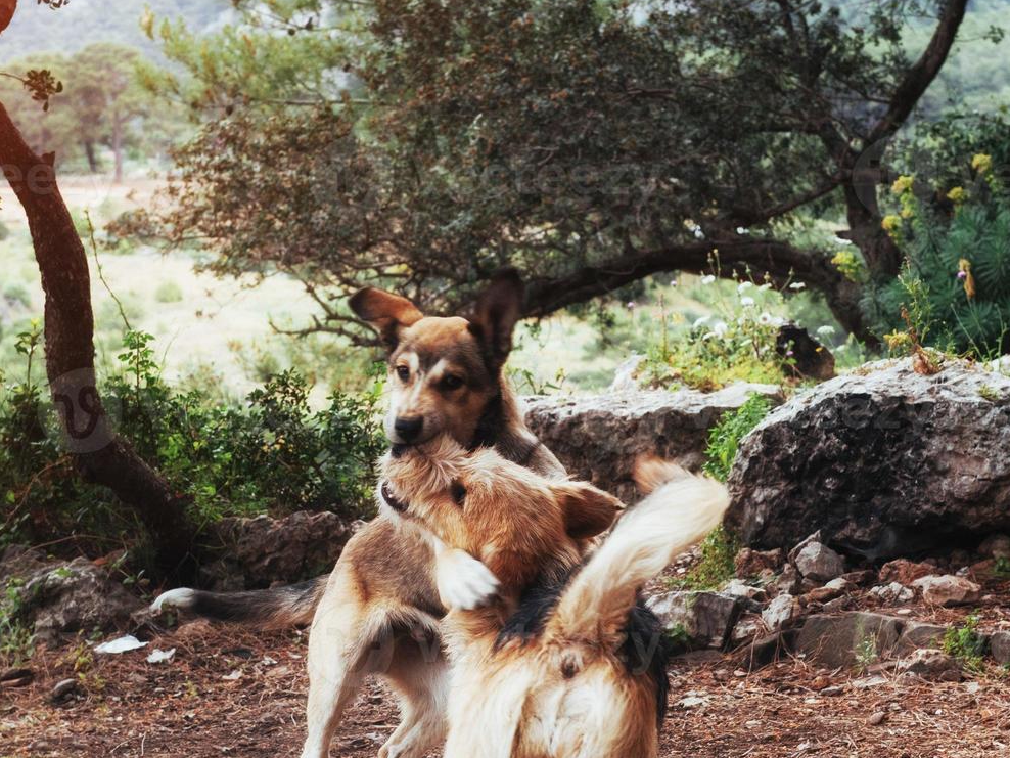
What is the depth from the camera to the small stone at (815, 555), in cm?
664.1
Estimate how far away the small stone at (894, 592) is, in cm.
630.9
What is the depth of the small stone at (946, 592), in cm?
621.5
